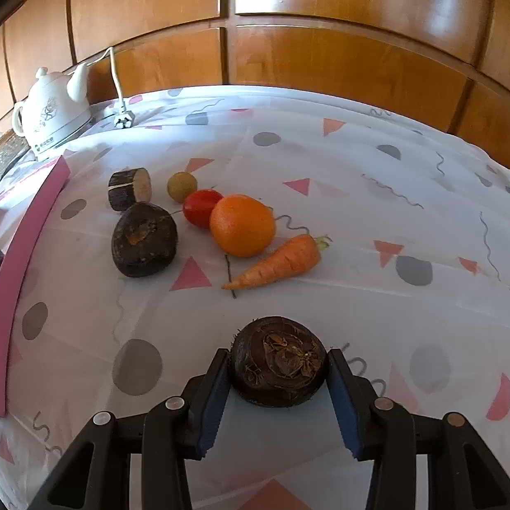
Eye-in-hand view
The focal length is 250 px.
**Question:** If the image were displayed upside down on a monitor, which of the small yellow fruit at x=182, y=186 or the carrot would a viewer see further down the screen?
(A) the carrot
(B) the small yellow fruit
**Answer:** B

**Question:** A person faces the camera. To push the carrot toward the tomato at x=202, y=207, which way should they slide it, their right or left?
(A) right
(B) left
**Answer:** A

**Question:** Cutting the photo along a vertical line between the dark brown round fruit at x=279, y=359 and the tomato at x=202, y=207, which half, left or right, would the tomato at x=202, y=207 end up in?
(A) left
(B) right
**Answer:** A

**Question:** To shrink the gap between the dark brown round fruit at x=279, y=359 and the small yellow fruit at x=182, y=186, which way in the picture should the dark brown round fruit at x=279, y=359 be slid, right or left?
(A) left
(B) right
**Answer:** A

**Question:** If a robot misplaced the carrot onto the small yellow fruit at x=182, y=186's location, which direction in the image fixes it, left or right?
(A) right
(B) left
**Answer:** A

